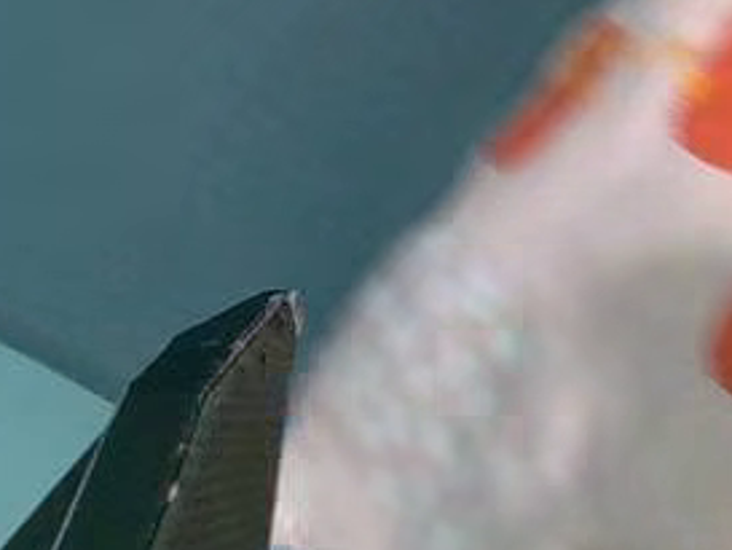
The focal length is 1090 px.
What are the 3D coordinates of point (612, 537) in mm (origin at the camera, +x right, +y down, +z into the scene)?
(59, 62, 255)

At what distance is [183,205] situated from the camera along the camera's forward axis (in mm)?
486

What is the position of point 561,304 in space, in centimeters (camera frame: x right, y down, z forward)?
(5.2, 0.8, 28.5)

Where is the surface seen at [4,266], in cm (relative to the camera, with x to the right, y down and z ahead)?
(-14.2, -0.4, 45.8)

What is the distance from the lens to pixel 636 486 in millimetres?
249

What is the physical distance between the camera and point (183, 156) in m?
0.475

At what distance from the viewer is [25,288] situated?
468mm

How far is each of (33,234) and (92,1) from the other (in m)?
0.098

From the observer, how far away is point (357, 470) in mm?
360

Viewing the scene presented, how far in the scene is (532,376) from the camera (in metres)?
0.286

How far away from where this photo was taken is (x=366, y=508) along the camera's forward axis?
0.358 metres

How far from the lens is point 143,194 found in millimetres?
473

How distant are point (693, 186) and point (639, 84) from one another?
0.166 feet

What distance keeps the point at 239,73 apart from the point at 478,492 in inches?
9.39

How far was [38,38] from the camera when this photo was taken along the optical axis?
41.7 cm
